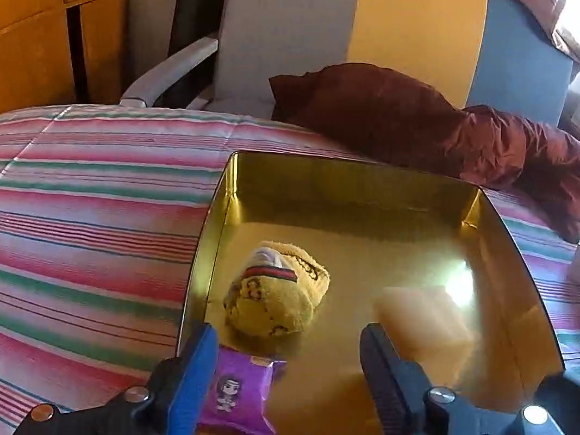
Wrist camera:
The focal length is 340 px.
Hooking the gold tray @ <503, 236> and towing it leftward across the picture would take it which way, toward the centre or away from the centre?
Toward the centre

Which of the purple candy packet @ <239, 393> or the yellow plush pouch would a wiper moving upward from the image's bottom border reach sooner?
The purple candy packet

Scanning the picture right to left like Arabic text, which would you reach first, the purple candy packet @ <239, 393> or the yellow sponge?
The yellow sponge

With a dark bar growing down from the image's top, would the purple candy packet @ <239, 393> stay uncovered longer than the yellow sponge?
Yes

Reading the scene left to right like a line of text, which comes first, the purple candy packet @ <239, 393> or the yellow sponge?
The purple candy packet

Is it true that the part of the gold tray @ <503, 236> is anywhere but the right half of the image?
No

